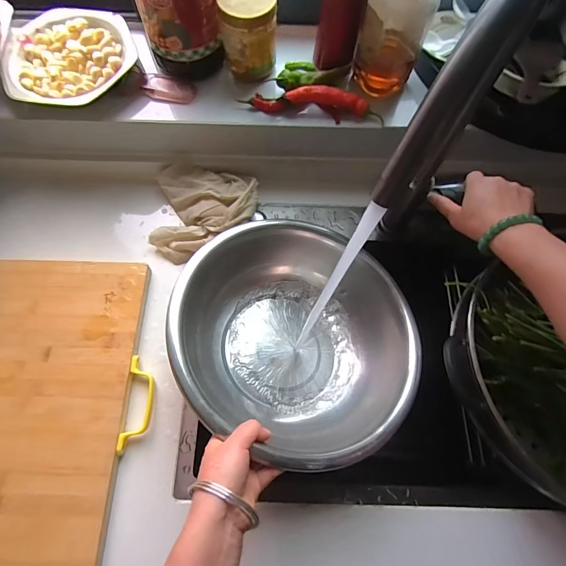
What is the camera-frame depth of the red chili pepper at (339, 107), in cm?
51.2
